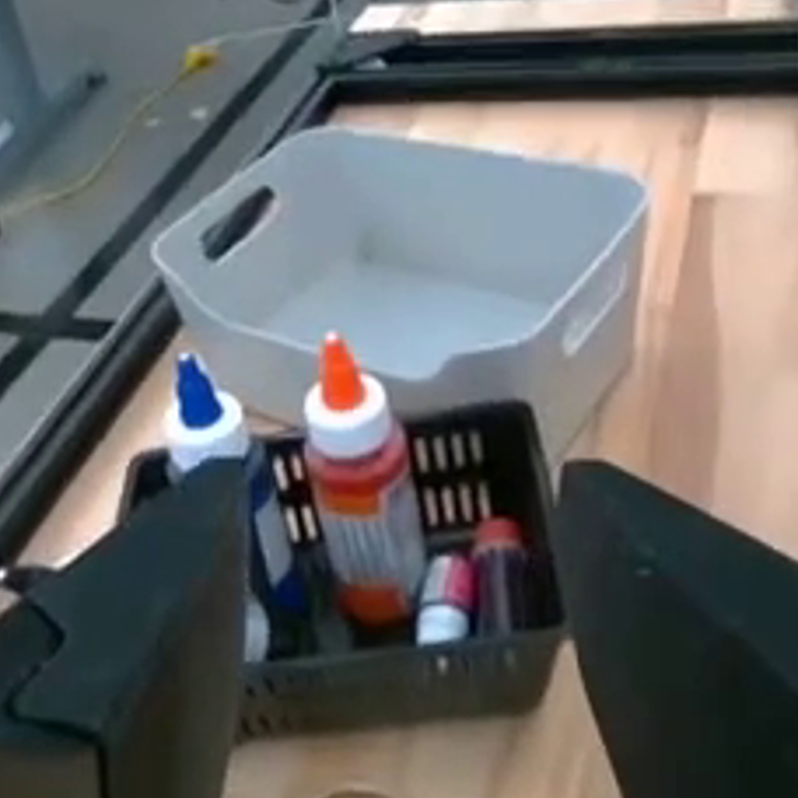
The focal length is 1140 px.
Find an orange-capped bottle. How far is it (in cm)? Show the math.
Location: (355, 439)
Endpoints: (314, 489), (410, 472)
Size in pixels = sqrt((410 - 314)^2 + (489 - 472)^2) = 97 px
Actual size ≈ 3.3 cm
Distance from the camera = focal length * actual size / size in pixels = 1140 * 3.3 / 97 = 38.8 cm
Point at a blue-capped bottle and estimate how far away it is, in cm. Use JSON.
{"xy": [201, 404], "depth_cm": 37.4}
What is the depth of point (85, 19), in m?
3.736
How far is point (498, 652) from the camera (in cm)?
35.3
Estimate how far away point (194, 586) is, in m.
0.079
